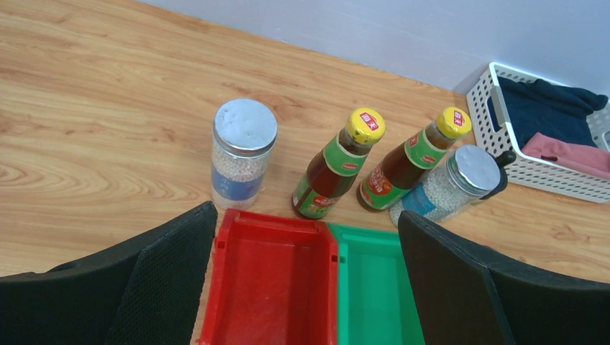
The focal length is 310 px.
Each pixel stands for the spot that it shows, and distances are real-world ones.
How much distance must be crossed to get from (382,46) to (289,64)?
170 millimetres

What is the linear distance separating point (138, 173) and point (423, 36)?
1.612ft

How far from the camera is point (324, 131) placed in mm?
487

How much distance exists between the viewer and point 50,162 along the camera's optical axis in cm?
35.6

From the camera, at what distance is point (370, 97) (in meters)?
0.552

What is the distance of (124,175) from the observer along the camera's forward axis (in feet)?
1.221

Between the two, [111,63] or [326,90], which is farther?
[326,90]

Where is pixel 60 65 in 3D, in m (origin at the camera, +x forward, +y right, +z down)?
(0.414, -0.338, -0.149)

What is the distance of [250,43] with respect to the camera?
0.532m

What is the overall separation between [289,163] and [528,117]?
0.449 metres

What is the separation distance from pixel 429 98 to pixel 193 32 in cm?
43.9

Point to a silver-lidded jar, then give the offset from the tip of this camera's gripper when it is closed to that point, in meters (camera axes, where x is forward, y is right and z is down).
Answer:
(245,151), offset (0.119, -0.055, -0.039)

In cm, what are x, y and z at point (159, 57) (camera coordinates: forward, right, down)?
(46.5, -22.8, -17.8)

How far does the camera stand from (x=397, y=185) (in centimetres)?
37.1

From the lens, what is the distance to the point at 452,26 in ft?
1.671

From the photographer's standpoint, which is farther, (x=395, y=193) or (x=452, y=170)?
(x=395, y=193)

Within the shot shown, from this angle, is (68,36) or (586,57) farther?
(586,57)

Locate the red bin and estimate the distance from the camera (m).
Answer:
(273,288), 0.359 m

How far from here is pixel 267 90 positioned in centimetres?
49.4
